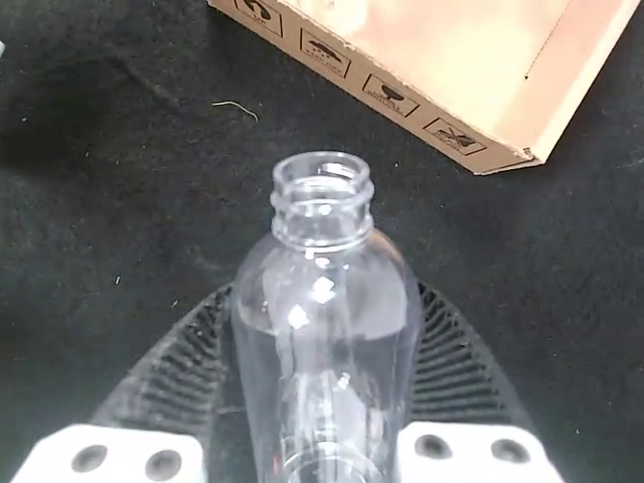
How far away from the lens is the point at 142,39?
0.213 metres

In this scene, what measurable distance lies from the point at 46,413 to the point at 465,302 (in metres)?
0.205

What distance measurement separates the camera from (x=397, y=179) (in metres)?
0.220

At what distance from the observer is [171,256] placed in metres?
0.215

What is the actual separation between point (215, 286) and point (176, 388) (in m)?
0.110

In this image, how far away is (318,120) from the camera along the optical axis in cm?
21.8

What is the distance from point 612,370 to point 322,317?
0.188 metres

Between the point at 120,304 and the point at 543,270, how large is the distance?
0.204m

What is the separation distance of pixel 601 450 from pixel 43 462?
249 millimetres

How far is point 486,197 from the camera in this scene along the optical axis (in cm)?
22.4

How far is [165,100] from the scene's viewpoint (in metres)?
0.214

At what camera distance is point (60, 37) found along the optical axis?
0.211 m

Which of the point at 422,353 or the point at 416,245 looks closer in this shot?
the point at 422,353

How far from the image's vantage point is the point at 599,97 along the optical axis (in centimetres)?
22.7

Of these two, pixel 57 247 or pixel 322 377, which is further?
pixel 57 247

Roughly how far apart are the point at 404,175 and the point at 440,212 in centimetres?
2.5

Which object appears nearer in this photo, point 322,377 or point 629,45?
point 322,377

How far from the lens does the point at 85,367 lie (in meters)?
0.213

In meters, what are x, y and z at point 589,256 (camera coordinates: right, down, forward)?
(0.134, 0.010, 0.227)

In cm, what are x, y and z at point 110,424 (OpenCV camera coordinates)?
(-4.3, 3.9, 9.6)

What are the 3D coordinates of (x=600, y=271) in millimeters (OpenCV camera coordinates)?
(140, 17, 228)
